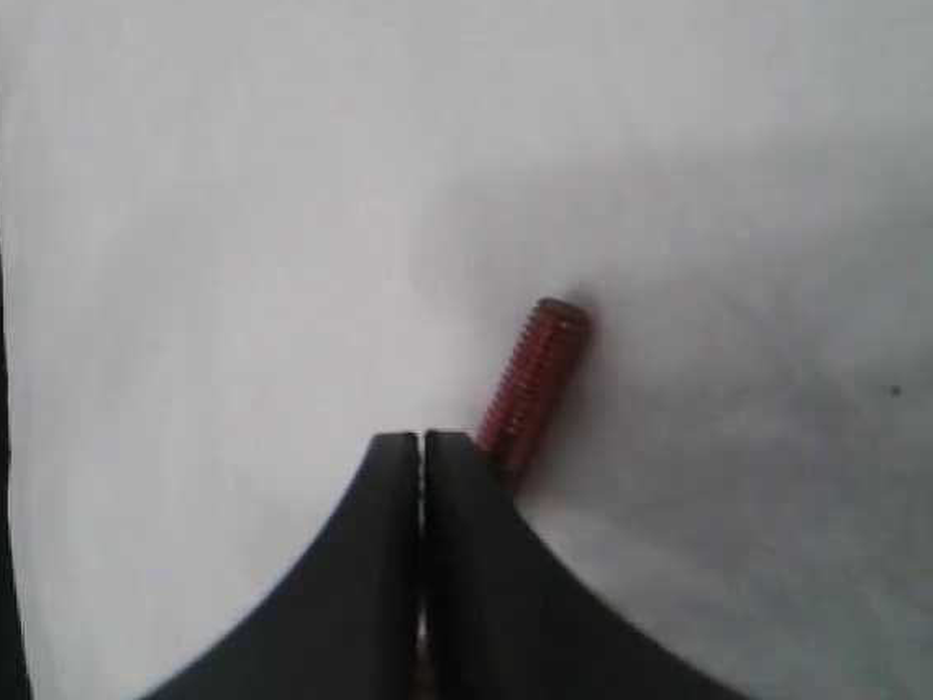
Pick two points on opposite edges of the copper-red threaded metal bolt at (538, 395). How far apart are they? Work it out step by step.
Physical size: about 1.0 cm
Edge pixels: (501, 378), (559, 405)
Size in the image = sqrt((559 - 501)^2 + (405 - 378)^2) = 64 px
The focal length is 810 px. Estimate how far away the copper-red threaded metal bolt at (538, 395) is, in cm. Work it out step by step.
Distance = focal length * physical size / size in the image = 810 * 1.0 / 64 = 12.7 cm
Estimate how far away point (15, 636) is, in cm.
34.6
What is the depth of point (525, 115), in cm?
14.6
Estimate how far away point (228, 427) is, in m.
0.211
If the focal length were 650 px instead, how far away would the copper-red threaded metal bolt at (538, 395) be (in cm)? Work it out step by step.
Distance = focal length * physical size / size in the image = 650 * 1.0 / 64 = 10.2 cm
